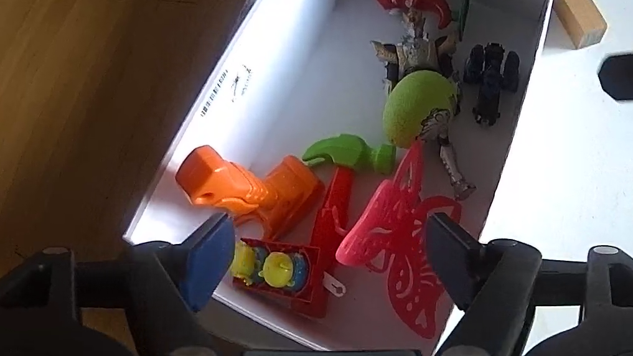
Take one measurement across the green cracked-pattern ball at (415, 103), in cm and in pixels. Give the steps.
Actual span ≈ 6.1 cm
Endpoints: (383, 131), (445, 78)
Span in pixels = √((445 - 383)² + (131 - 78)²) = 82 px
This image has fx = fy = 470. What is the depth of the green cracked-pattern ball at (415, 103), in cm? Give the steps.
Depth = focal length × actual span / span in pixels = 470 × 6.1 / 82 = 35.0 cm
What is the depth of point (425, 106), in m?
0.33
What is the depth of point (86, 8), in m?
0.99
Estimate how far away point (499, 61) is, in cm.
36.0
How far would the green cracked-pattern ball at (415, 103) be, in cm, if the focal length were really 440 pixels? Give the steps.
Depth = focal length × actual span / span in pixels = 440 × 6.1 / 82 = 32.7 cm
